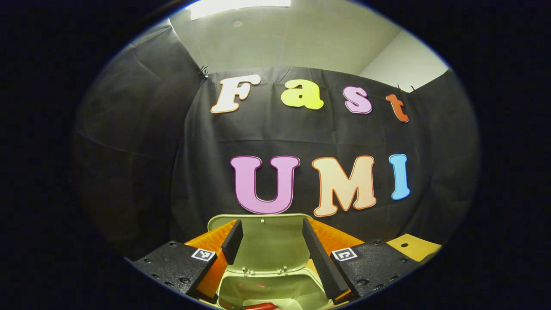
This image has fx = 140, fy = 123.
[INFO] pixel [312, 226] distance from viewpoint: 4.9 inches
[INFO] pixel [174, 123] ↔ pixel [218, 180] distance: 16.1 inches
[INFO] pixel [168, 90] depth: 16.8 inches
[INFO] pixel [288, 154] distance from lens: 23.6 inches
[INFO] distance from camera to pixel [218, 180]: 24.1 inches
